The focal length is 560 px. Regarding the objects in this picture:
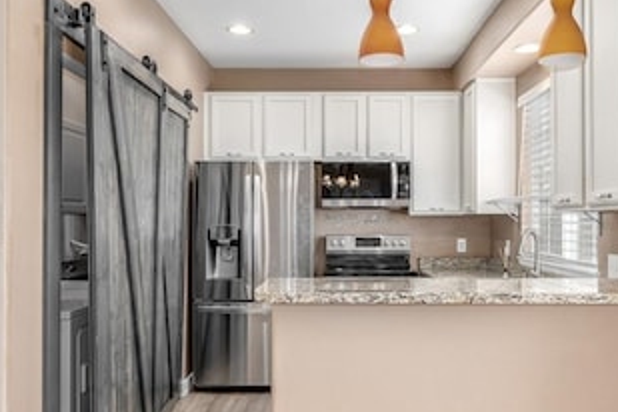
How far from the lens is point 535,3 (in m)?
2.71

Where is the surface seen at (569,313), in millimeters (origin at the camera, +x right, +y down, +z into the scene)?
(831, 342, 1732)

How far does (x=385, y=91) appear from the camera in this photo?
478 centimetres

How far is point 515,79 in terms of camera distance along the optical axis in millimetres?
4133

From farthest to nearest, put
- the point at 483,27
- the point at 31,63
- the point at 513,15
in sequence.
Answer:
1. the point at 483,27
2. the point at 513,15
3. the point at 31,63

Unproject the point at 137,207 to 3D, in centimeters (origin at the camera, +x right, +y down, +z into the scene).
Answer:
(-86, 1, 291)

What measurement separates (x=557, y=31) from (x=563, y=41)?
1.5 inches

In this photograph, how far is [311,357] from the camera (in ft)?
5.84

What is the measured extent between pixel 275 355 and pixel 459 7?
2.57 m

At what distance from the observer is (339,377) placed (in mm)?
1775

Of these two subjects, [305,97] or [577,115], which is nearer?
[577,115]

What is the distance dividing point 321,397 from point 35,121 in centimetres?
146

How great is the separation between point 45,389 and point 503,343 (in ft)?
5.65

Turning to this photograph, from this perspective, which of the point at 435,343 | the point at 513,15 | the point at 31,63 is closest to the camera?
the point at 435,343

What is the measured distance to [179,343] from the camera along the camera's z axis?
397cm

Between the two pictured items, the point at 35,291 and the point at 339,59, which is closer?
the point at 35,291

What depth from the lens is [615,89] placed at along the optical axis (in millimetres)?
1984

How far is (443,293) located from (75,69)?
185cm

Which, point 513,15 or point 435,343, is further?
point 513,15

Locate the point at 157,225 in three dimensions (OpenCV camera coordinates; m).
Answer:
(-0.86, 0.11, 3.30)

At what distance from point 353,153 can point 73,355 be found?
2836 mm

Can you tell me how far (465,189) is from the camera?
452 cm

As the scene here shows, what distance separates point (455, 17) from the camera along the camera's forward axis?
3.59 m
